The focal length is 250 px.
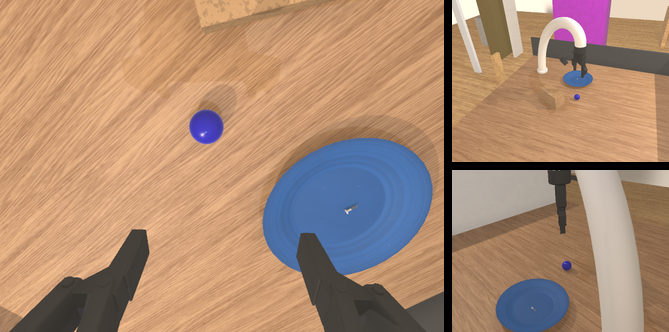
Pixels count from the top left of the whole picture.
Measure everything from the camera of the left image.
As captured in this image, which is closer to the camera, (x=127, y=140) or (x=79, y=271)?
(x=127, y=140)

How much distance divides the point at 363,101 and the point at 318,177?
0.354ft

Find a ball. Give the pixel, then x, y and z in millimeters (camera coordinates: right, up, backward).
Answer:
(206,126), at (-17, 42, -268)

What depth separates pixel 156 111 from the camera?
298 mm

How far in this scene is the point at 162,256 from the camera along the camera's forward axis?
396 mm

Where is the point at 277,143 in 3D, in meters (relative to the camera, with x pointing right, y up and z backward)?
(0.071, 0.029, -0.320)

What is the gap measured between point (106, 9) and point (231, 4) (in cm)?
15.1

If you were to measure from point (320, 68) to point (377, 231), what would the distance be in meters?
0.26

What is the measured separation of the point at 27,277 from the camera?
16.05 inches

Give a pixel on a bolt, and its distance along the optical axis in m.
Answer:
(350, 208), 0.356 m

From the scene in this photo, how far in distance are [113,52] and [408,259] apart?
52.8 centimetres

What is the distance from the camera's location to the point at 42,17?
255 millimetres

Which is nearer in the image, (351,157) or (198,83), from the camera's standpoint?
(198,83)

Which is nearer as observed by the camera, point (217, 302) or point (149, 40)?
point (149, 40)

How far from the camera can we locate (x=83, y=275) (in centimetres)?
40.9

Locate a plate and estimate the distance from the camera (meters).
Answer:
(343,185), 0.344 meters

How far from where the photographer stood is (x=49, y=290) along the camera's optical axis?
1.384 feet

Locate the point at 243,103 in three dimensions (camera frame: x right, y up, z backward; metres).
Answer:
(0.025, 0.075, -0.297)

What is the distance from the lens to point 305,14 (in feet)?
0.85

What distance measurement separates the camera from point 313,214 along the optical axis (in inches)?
14.33
